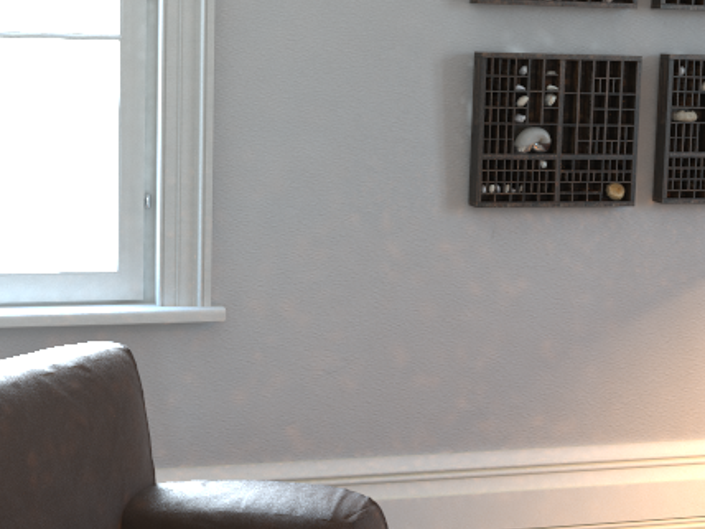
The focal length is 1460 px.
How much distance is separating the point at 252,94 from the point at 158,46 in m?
0.27

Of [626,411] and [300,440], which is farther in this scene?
[626,411]

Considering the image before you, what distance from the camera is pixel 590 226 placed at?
4054 mm

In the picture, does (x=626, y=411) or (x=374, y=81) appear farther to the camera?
(x=626, y=411)

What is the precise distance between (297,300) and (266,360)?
174 mm

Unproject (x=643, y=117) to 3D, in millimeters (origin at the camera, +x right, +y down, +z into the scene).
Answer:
(812, -410, 4063)

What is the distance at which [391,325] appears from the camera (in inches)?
155

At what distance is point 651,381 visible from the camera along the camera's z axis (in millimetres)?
4165

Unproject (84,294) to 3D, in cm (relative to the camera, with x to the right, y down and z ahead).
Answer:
(-68, 7, 373)

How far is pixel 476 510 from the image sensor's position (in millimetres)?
4014

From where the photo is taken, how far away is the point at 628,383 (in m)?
4.15

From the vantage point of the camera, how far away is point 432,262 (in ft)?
12.9

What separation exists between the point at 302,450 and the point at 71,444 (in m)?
1.16

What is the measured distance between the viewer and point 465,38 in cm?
389

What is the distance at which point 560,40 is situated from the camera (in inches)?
156

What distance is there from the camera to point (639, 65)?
3957 millimetres

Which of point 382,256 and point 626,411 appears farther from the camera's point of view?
point 626,411

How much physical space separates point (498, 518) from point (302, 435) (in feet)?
1.95

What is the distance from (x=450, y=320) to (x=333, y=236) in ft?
1.33

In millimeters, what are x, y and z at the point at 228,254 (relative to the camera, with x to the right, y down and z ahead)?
(-321, -27, 3781)

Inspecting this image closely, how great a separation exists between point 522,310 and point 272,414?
29.3 inches
